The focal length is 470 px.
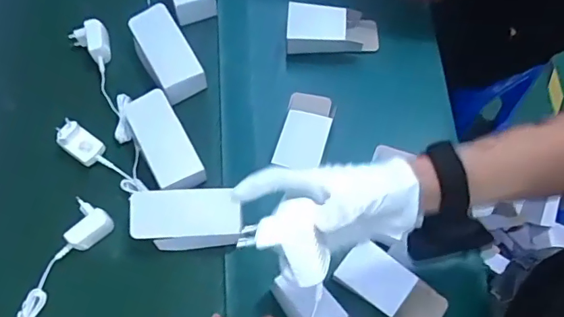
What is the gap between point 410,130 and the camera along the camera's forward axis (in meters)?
0.933

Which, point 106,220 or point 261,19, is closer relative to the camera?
point 106,220

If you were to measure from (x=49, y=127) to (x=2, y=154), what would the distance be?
8.0 cm

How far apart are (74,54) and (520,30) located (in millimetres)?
807

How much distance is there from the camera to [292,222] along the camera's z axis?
1.135 ft

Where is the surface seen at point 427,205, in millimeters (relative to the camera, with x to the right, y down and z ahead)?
(124, 41, 403)

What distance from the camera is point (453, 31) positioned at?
917mm

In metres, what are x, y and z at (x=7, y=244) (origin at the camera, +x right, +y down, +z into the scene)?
(-0.418, 0.133, 0.708)

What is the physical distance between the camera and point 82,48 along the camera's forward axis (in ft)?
2.572

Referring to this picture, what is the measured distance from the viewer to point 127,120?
69.3 cm

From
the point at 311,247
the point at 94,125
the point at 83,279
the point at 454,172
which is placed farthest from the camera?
the point at 94,125

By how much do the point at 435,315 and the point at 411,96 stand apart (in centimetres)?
42.8

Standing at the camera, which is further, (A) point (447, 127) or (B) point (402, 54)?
(A) point (447, 127)

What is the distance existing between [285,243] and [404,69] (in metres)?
0.585

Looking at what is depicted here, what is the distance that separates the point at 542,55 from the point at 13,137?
99.6cm

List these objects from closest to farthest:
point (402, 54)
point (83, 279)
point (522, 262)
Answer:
point (522, 262) → point (83, 279) → point (402, 54)

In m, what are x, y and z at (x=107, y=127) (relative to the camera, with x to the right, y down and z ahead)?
(-0.257, -0.043, 0.708)

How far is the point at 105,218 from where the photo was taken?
627 millimetres

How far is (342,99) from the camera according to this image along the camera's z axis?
89.3 cm

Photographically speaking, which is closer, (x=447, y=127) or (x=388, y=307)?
(x=388, y=307)

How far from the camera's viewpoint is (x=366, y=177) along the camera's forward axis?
1.250ft

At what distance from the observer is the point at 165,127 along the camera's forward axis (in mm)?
677

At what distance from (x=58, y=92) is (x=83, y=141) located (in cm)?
13.1
